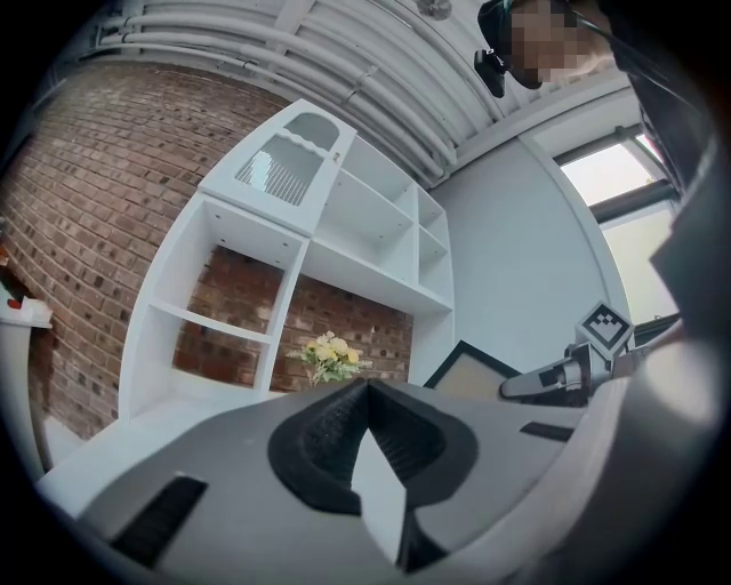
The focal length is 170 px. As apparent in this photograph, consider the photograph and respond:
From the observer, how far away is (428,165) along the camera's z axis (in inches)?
47.00

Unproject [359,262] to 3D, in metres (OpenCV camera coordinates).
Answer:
(-0.014, -0.080, 0.481)

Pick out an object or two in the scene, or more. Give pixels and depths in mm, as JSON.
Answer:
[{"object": "flowers", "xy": [328, 353], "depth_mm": 487}]

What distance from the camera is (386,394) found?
3.37 inches

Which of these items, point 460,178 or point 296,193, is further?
point 460,178

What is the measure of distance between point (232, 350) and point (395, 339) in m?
0.762

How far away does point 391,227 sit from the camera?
2.495 feet

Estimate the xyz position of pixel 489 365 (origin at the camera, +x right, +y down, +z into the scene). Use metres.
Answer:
(0.186, 0.111, 0.212)

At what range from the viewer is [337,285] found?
67.0 centimetres

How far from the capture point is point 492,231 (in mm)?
985

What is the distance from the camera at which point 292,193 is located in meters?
0.387

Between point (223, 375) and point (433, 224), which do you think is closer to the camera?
point (223, 375)

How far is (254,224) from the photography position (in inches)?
13.53

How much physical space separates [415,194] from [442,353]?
778 millimetres

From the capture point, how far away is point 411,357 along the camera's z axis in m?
0.843

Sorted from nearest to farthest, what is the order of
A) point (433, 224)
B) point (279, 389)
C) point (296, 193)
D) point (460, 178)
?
point (296, 193) → point (279, 389) → point (433, 224) → point (460, 178)

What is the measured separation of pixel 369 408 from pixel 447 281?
2.682 ft

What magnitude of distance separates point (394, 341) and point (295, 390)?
0.556 meters
